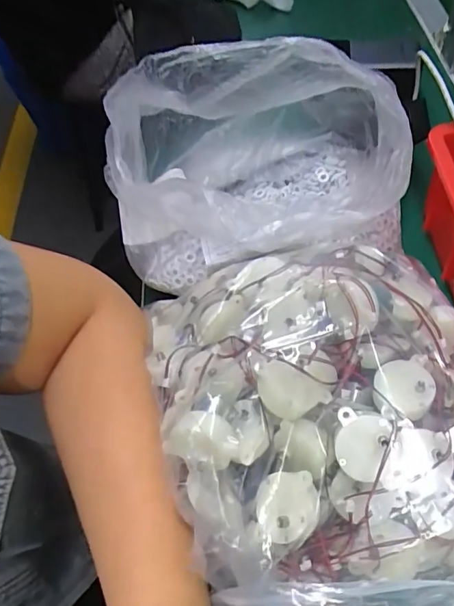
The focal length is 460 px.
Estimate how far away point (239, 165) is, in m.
0.241
